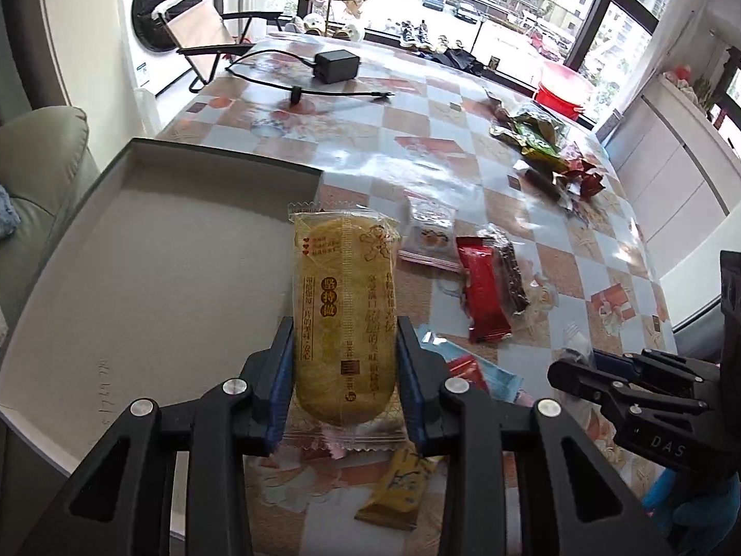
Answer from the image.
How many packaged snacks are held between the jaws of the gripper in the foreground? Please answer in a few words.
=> One packaged snack
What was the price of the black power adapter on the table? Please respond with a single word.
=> Unknown
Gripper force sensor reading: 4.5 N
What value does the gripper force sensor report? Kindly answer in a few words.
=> 4.5 N
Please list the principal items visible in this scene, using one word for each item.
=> Tablecloth, box, snacks, adapter, cable, grippers, chair, bucket, window, shoes
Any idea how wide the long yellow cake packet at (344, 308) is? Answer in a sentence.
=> It measures about 36 millimetres.
